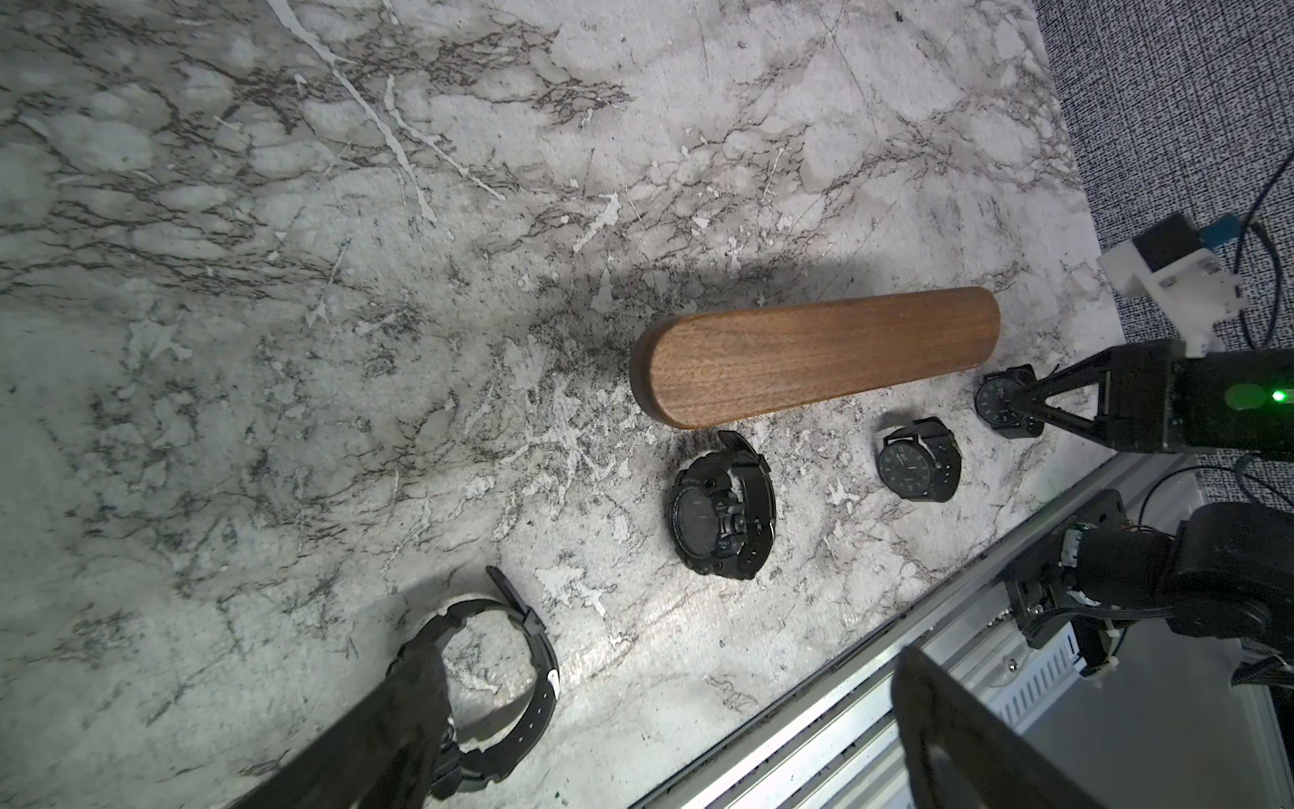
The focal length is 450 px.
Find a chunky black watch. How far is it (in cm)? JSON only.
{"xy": [918, 462], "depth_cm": 32.1}
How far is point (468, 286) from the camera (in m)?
0.241
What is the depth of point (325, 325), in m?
0.214
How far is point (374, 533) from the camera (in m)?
0.214
